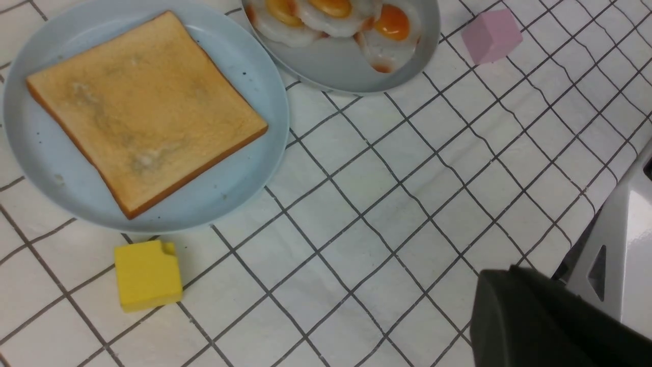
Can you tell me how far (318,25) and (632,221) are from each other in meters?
0.362

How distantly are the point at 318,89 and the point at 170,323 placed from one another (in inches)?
8.76

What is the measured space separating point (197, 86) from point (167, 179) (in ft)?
0.243

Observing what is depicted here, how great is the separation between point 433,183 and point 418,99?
0.276 ft

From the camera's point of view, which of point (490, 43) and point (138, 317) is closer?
point (138, 317)

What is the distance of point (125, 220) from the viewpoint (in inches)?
12.20

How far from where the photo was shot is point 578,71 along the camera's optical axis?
51.0cm

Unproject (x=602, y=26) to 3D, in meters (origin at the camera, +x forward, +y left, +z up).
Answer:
(0.549, -0.325, 0.194)

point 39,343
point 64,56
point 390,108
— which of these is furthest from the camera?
point 390,108

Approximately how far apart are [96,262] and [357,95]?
0.243 meters

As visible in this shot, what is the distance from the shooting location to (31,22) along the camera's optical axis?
0.350 metres

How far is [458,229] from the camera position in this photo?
0.399 metres

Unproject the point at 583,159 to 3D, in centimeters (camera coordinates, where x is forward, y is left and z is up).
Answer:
(46.8, -25.7, 3.0)

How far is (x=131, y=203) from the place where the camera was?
0.299m

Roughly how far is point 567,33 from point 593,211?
21.5 centimetres

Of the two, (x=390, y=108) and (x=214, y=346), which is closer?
(x=214, y=346)

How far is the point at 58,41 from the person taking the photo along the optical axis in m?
0.338

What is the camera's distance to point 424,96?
0.438 metres

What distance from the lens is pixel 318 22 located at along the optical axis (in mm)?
396

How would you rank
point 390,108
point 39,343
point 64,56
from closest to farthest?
point 39,343, point 64,56, point 390,108

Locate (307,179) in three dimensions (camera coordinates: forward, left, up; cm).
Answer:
(37.5, 1.8, 0.8)

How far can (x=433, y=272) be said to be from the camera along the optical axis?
379 mm
